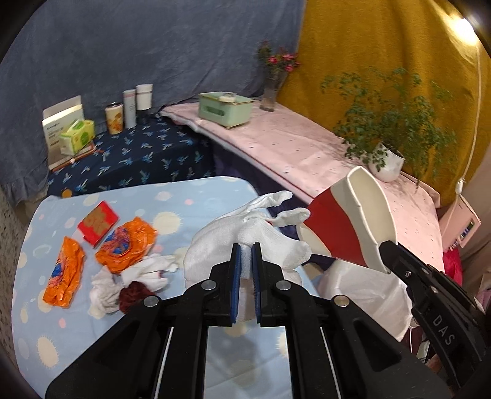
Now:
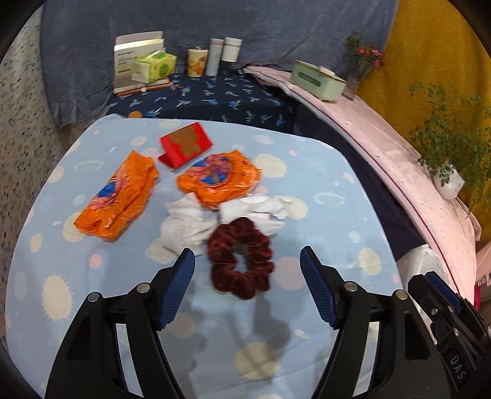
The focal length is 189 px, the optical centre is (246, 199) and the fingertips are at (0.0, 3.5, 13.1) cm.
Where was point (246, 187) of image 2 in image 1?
[141, 252]
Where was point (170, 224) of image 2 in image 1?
[94, 293]
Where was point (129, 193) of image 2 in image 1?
[69, 271]
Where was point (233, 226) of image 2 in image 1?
[130, 288]
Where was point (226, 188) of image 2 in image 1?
[127, 256]
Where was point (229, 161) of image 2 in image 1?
[127, 232]
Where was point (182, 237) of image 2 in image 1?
[101, 301]
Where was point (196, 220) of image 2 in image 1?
[109, 287]
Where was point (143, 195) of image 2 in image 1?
[77, 272]
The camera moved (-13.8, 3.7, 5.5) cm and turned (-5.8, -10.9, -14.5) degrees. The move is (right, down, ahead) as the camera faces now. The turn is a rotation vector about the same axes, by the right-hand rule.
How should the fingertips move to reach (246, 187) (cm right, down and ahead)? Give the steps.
Same point in image 1: (141, 252)
Lens distortion: too large to triangulate
Depth by eye ≈ 26.3 cm
Right of the camera = (x − centre x) × depth ÷ focal length = (246 − 246) × 26.3 ÷ 189 = 0.0 cm
Down from the camera = (y − centre y) × depth ÷ focal length = (187 − 199) × 26.3 ÷ 189 = -1.7 cm
Offset = (right, down, depth) − fingertips = (0.0, -1.7, 26.3) − (0.0, 3.5, 13.1) = (0.0, -5.2, 13.2) cm
Between the fingers? no
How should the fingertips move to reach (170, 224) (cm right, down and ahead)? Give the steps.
Same point in image 1: (94, 293)
Lens distortion: too large to triangulate
Depth by eye ≈ 19.1 cm
Right of the camera ≈ -8.2 cm
Down from the camera ≈ 2.7 cm
Offset = (right, down, depth) − fingertips = (-8.2, 2.7, 19.1) − (0.0, 3.5, 13.1) = (-8.2, -0.8, 6.0) cm
Between the fingers? no
